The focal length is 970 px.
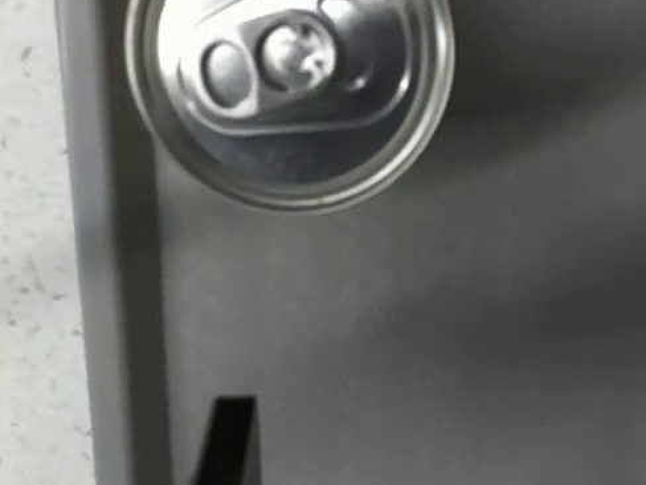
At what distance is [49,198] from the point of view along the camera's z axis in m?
0.276

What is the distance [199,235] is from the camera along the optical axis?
10.89 inches

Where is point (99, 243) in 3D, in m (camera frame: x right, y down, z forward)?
(-0.060, 0.000, 0.260)

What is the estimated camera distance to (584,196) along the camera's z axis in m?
0.276

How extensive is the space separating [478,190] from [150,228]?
93 mm

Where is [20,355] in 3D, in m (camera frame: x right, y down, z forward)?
(-0.090, 0.034, 0.287)

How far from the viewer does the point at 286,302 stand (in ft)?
0.924

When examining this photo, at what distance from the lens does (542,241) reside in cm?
27.9

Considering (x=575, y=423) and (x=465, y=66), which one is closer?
(x=465, y=66)

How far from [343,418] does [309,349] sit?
0.025m

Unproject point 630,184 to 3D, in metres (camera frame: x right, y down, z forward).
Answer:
(0.087, -0.016, 0.275)

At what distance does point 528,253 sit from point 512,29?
0.205 feet

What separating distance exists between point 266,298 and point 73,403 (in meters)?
0.068

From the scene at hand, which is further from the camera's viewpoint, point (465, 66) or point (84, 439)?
point (84, 439)

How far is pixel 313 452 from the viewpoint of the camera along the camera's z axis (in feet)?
0.963

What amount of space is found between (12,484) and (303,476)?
3.57 inches

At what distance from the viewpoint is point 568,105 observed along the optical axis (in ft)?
0.885

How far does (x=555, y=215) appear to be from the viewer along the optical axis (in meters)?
0.277

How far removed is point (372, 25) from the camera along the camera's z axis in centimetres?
16.2

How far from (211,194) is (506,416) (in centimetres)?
11.2
